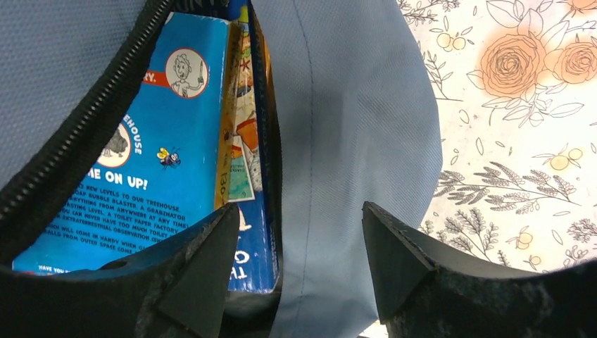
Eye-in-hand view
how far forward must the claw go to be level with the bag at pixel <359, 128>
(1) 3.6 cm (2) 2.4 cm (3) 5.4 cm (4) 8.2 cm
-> 3
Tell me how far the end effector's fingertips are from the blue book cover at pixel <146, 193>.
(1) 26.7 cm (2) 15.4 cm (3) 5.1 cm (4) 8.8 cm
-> 4
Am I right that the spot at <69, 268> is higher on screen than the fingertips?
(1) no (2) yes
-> 1
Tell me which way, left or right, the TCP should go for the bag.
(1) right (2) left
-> 1
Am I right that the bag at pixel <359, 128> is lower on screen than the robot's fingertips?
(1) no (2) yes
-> 1
